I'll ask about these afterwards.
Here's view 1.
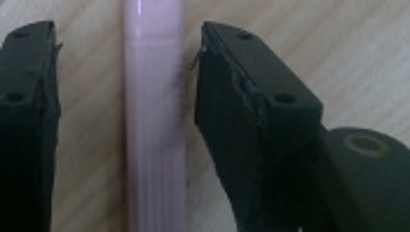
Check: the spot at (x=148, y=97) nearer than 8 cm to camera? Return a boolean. False
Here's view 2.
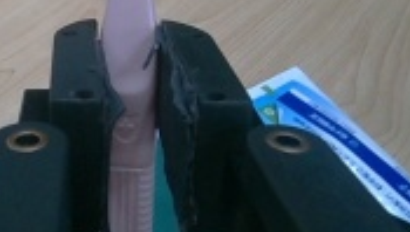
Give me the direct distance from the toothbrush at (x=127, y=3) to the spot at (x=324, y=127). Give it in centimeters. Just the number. 21.7
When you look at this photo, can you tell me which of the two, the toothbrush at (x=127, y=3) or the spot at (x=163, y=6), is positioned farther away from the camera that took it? spot at (x=163, y=6)
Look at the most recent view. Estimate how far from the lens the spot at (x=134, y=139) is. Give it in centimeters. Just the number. 10.0
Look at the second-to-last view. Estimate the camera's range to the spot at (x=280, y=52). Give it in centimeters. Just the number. 12.3
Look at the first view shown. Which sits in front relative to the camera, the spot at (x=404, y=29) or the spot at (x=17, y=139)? spot at (x=17, y=139)
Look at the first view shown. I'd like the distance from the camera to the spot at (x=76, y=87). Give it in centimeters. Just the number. 11.2
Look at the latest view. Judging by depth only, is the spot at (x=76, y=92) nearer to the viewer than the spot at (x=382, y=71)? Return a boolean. True
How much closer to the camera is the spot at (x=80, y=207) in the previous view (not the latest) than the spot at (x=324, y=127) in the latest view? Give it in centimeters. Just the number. 17.8
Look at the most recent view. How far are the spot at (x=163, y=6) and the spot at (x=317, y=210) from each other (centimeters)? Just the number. 29.2
